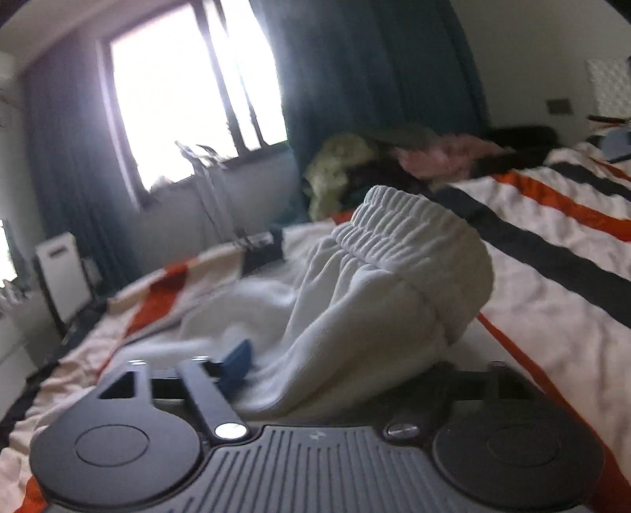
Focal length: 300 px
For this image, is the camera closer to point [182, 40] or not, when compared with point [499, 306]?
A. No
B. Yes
A

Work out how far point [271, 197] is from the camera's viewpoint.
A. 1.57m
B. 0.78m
A

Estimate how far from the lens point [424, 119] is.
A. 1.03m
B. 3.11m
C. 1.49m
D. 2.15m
C

